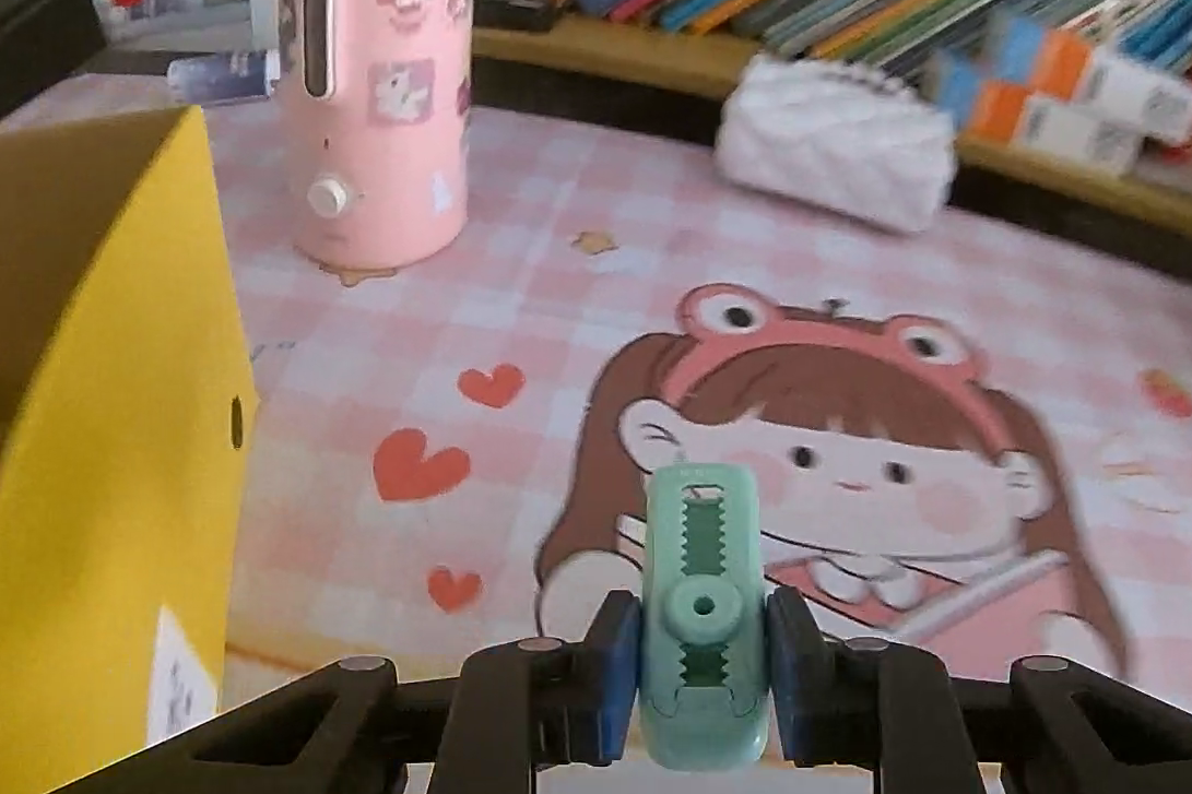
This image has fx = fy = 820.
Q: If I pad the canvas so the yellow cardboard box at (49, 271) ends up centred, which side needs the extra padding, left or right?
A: left
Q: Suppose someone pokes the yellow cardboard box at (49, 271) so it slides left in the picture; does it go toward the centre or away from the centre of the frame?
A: away from the centre
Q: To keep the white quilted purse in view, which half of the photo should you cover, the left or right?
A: left
